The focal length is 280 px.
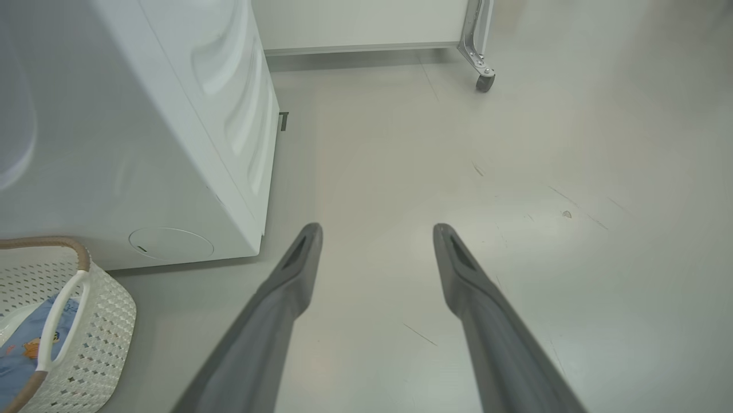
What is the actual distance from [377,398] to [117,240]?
43.5cm

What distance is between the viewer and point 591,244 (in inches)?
20.91

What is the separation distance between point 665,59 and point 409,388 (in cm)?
159.4

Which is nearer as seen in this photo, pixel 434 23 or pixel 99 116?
pixel 99 116

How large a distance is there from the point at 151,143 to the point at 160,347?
1.072ft

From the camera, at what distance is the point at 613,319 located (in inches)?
17.44

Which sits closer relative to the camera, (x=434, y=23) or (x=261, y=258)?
(x=261, y=258)

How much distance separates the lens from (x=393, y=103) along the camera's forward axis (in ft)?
2.763

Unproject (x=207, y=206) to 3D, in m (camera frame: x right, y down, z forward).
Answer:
(-0.205, -0.027, 0.368)

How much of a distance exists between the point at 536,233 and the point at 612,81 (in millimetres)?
804

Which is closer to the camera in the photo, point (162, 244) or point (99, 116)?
point (99, 116)

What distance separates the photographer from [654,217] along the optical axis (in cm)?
56.4

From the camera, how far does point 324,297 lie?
1.572 ft

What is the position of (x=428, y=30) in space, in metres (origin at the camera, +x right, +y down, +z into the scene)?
(0.202, -0.611, 0.863)

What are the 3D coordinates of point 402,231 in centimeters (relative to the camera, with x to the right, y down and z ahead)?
(7.7, 1.0, 56.0)

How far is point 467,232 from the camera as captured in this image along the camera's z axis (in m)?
0.555

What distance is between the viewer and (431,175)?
655 mm

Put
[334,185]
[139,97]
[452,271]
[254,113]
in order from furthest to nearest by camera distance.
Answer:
[334,185]
[254,113]
[139,97]
[452,271]

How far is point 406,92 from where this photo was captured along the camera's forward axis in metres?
0.878

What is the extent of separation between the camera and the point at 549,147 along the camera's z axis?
0.707 meters

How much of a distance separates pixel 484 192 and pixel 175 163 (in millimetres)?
569

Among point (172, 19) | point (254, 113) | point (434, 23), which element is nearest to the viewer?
point (172, 19)

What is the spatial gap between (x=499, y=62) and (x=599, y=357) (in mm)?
1002
